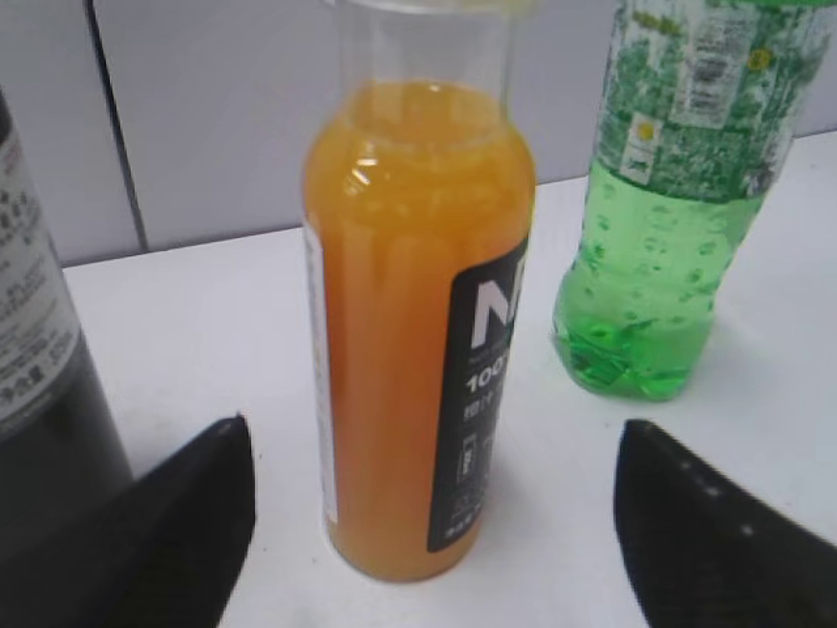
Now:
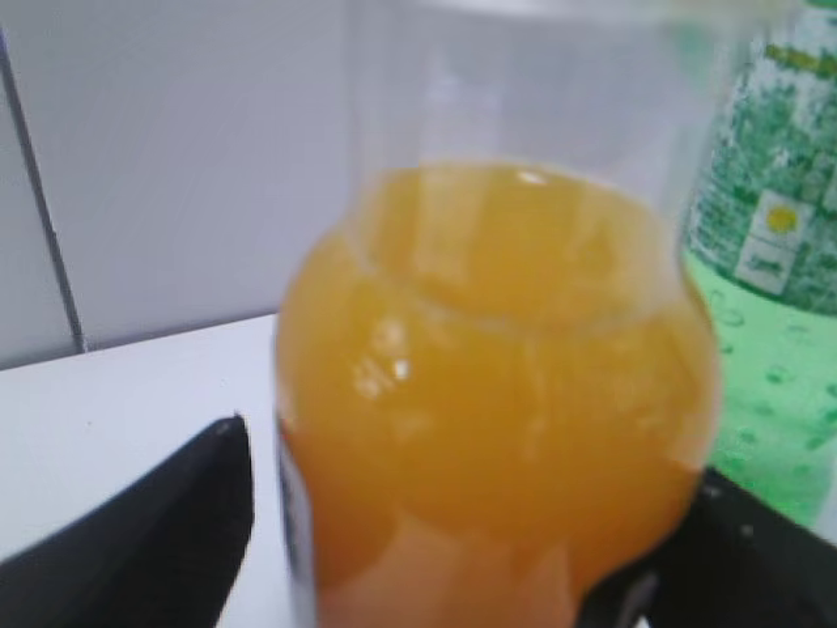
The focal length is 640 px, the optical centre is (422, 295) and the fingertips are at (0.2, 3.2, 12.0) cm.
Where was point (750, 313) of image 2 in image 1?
[629, 199]
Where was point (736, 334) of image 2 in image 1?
[622, 216]
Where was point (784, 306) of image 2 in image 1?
[649, 193]
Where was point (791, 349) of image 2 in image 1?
[657, 225]
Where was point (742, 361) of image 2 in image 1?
[627, 236]
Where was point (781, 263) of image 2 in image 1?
[646, 162]
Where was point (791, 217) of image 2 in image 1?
[650, 129]
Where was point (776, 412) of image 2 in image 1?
[654, 274]
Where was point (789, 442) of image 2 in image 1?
[666, 297]
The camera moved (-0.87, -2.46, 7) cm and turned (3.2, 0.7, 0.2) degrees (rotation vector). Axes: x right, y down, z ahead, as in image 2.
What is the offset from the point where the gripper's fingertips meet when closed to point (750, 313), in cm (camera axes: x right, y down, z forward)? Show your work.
Match in image 1: (629, 199)
Lens distortion: small
Without the rotation = (629, 199) rotated by (-3.2, -0.7, -0.2) degrees = (619, 235)
Disparity in x = 619 - 750 = -131 px
Pixels from centre = 619 - 422 = 197 px
Depth = (focal length * move right - pixels from centre * move ahead) / disparity = (640 * (-0.87) - 197 * 7) / (-131) = (-556.8 - 1379) / (-131) = -1935.8 / (-131) = 14.8 cm
Right of the camera = (x - centre x) * depth / focal length = (750 - 422) * 14.8 / 640 = 7.6 cm
Down from the camera = (y - centre y) * depth / focal length = (313 - 295) * 14.8 / 640 = 0.4 cm
Offset = (right, down, depth) - fingertips = (7.6, 0.4, 14.8) - (0.2, 3.2, 12.0) = (7.4, -2.8, 2.8) cm
If I closed now, would that point be between the fingertips? no
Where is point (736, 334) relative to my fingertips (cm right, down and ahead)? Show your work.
Match in image 1: (622, 216)
Lens distortion: small
Without the rotation = (622, 216) rotated by (-3.2, -0.7, -0.2) degrees = (612, 252)
Disparity in x = 612 - 736 = -124 px
Pixels from centre = 612 - 422 = 190 px
Depth = (focal length * move right - pixels from centre * move ahead) / disparity = (640 * (-0.87) - 190 * 7) / (-124) = (-556.8 - 1330) / (-124) = -1886.8 / (-124) = 15.2 cm
Right of the camera = (x - centre x) * depth / focal length = (736 - 422) * 15.2 / 640 = 7.5 cm
Down from the camera = (y - centre y) * depth / focal length = (334 - 295) * 15.2 / 640 = 0.9 cm
Offset = (right, down, depth) - fingertips = (7.5, 0.9, 15.2) - (0.2, 3.2, 12.0) = (7.3, -2.3, 3.2) cm
If I closed now, would that point be between the fingertips? no
